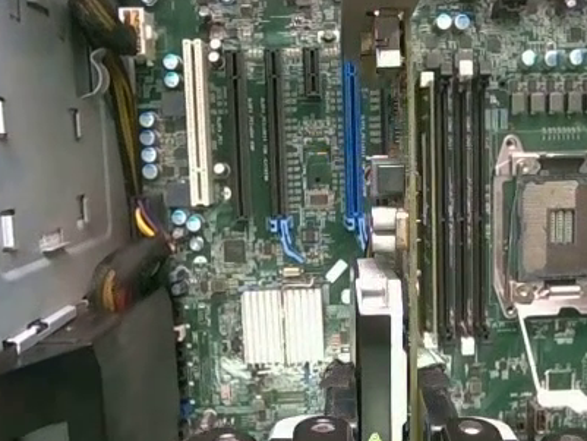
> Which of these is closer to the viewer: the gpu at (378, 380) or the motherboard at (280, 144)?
gpu
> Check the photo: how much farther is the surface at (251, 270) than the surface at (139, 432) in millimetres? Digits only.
67
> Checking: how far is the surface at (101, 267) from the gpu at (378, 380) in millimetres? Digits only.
165
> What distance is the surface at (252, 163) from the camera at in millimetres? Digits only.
319
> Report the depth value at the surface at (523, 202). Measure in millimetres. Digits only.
310
